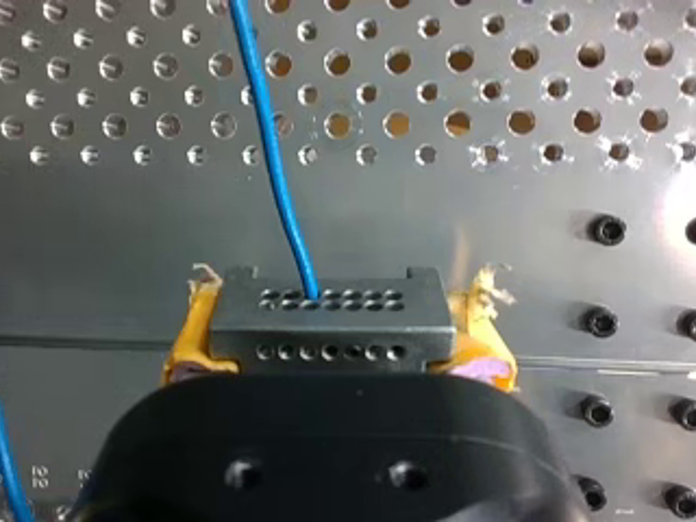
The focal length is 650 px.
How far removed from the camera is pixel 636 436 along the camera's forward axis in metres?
0.223

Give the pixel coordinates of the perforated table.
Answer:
(33, 242)

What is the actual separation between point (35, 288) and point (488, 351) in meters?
0.191

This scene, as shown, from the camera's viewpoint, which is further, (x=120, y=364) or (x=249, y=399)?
(x=120, y=364)

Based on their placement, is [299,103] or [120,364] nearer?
[299,103]

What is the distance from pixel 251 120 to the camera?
0.225m

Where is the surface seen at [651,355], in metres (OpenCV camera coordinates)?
(0.100, 0.031, 0.219)

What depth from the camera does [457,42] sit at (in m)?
0.213

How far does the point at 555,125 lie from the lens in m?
0.213

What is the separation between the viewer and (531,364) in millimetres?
224

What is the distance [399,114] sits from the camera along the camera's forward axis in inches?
8.61

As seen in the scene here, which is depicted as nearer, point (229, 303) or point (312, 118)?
point (229, 303)

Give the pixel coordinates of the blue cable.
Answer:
(270, 164)

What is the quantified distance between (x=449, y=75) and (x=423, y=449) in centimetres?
16.4

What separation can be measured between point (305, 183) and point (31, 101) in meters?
0.106

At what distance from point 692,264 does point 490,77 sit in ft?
0.290

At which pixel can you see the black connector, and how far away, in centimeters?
[327,331], 11.2 centimeters

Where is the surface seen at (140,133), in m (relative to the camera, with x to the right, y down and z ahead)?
(-0.074, -0.045, 0.231)

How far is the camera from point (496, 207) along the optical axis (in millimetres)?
219

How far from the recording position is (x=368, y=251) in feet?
0.741
